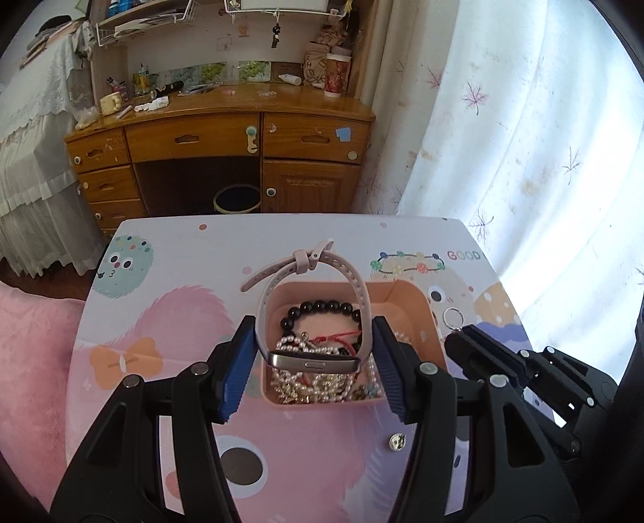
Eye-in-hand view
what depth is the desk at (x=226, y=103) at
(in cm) 64.0
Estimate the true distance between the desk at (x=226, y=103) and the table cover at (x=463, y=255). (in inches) 30.3
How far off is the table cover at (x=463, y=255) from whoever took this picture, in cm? 39.1
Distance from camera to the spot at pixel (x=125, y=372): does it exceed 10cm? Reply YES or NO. YES
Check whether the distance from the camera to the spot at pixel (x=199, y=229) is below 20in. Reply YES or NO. YES
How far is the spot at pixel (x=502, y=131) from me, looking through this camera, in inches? 13.2
